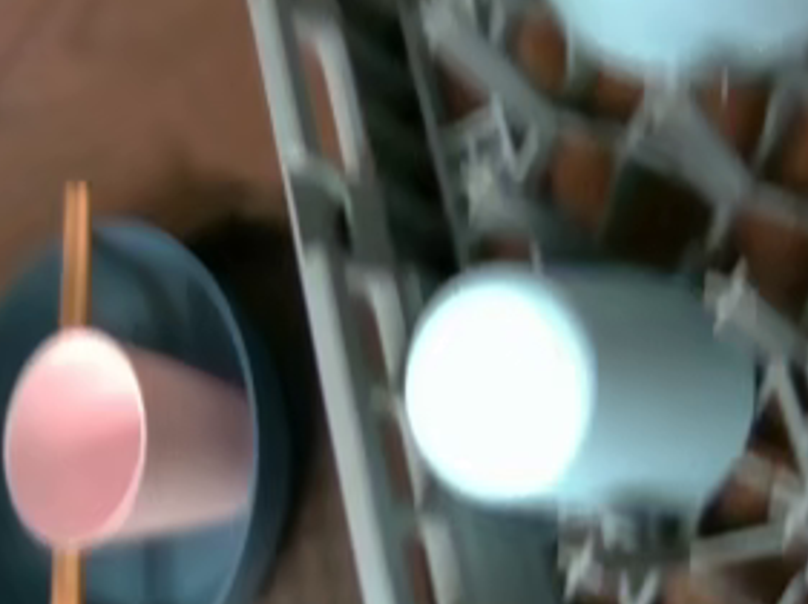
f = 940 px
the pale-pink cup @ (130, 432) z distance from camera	334 mm
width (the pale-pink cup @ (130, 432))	92 mm
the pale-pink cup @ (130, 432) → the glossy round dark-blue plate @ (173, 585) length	107 mm
